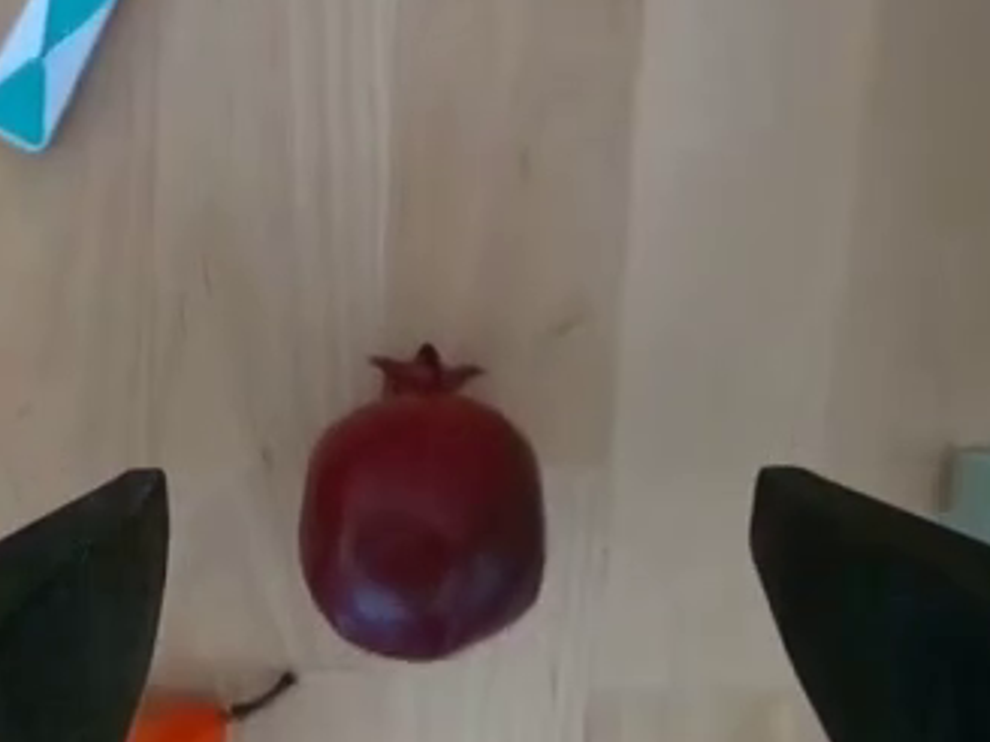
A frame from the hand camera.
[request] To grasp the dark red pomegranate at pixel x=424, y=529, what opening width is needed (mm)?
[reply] The real-world width of the dark red pomegranate at pixel x=424, y=529 is close to 42mm.
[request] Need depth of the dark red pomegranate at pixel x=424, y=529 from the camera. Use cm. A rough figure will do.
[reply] The camera sees the dark red pomegranate at pixel x=424, y=529 at a depth of 16cm.
